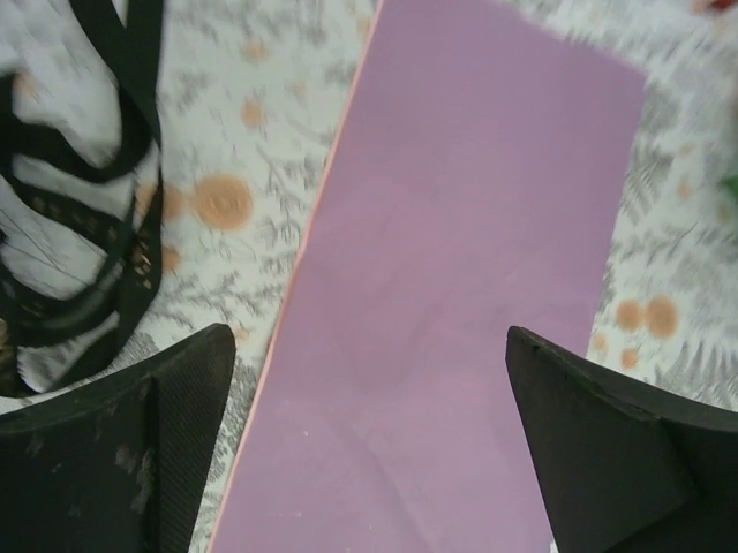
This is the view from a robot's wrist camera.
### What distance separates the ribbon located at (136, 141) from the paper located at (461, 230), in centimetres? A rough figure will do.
Looks like 24 cm.

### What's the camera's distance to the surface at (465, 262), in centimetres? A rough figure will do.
About 36 cm from the camera.

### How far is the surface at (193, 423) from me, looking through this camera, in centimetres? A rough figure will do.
Depth: 12 cm.

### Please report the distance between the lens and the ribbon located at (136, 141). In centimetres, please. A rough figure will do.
Approximately 29 cm.

